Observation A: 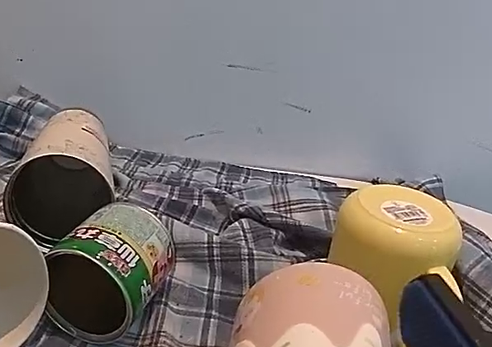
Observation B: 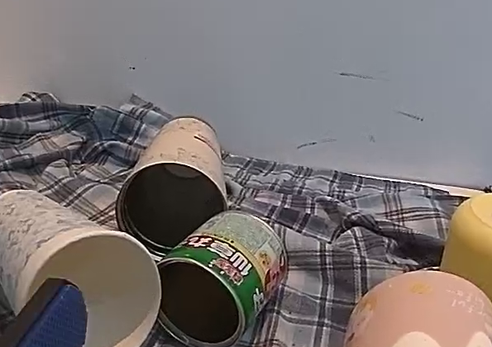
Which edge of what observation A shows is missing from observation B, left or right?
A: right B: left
A
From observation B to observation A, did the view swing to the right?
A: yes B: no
A
